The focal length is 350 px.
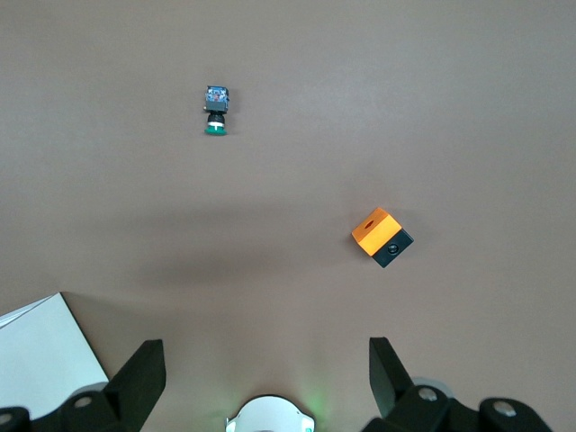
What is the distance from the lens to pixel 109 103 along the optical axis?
0.617m

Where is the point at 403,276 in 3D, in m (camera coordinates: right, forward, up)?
(0.222, 0.679, -0.116)

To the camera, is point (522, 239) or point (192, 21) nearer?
point (192, 21)

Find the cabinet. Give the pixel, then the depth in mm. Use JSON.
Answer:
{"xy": [40, 361], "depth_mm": 589}

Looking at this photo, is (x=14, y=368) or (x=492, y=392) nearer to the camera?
(x=14, y=368)

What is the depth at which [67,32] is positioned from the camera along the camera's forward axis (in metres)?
0.594

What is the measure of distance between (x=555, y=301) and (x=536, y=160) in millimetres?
288

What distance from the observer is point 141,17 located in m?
0.588

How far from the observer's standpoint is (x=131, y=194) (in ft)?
2.135

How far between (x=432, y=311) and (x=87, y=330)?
0.702m

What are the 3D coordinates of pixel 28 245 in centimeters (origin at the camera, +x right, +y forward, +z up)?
(-51.0, 67.2, -5.4)

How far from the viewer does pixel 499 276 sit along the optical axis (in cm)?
67.7

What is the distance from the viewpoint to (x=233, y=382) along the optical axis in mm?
732

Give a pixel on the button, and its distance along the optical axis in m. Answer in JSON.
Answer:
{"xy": [217, 110], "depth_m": 0.595}

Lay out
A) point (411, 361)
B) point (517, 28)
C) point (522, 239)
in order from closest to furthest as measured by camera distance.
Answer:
point (517, 28), point (522, 239), point (411, 361)

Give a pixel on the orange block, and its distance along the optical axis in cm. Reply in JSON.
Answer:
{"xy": [382, 238], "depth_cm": 58.6}

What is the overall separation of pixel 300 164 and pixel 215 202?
17.3 cm

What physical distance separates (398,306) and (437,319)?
0.086 metres

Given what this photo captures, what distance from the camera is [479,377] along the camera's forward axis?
0.723 meters

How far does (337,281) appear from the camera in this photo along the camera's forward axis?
26.86 inches
